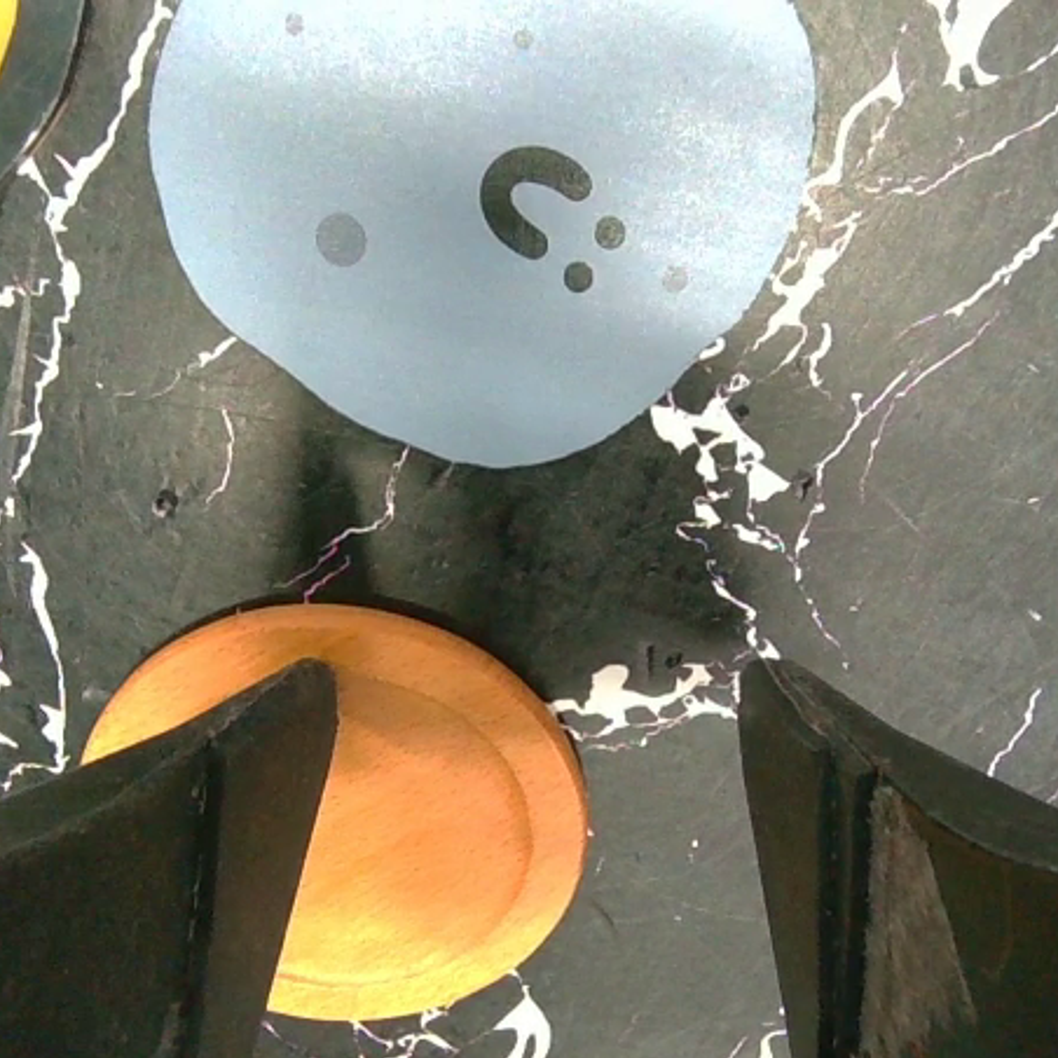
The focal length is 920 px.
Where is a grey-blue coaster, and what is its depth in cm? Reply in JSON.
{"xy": [485, 216], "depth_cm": 12.9}
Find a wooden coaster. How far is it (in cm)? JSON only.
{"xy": [450, 836], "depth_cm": 16.5}
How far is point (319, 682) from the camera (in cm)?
14.0
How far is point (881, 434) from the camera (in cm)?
14.7
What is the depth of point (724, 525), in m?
0.152
